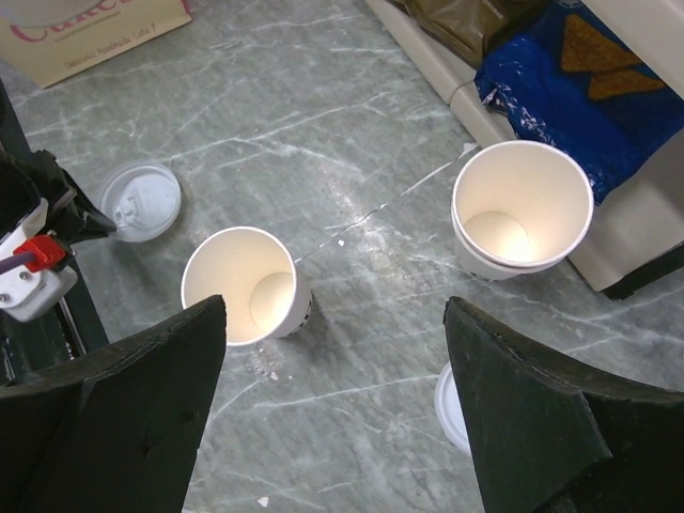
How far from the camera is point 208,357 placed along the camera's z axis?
0.131 meters

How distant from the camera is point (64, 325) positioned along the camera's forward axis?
441 mm

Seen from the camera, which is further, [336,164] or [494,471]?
[336,164]

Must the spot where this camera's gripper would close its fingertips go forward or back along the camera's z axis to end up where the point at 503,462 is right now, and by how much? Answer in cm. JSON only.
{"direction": "back", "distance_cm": 5.6}

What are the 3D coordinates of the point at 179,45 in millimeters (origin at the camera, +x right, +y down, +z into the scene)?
(-210, -257, 512)

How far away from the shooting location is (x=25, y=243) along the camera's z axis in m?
0.267

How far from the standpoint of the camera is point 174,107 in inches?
19.27

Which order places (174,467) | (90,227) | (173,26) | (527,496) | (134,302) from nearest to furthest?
(527,496) < (174,467) < (90,227) < (134,302) < (173,26)

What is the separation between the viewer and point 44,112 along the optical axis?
51.7cm

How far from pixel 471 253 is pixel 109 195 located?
40.6 centimetres

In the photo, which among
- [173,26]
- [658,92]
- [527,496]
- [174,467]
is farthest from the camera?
[173,26]

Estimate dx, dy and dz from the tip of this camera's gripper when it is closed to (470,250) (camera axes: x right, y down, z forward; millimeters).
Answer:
(88, -21, 139)

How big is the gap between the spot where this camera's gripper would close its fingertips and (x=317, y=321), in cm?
25.8

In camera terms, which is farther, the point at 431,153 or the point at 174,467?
the point at 431,153

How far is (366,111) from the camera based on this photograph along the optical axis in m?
0.451

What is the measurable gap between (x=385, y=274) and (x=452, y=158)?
136 mm

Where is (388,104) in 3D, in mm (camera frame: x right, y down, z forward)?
(41, -161, 450)

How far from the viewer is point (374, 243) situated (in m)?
0.413

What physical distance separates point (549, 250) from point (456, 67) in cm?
21.7

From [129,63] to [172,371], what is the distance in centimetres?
54.1

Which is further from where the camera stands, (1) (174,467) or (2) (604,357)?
(2) (604,357)

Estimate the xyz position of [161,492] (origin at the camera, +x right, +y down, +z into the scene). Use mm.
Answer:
(-45, 57, 99)

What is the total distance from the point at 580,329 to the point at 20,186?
46.8 centimetres

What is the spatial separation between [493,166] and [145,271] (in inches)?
14.07

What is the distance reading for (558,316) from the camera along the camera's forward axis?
37.2cm

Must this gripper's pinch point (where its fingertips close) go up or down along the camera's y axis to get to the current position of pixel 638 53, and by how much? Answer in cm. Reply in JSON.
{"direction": "up", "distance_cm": 11.5}

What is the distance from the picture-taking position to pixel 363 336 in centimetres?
39.2
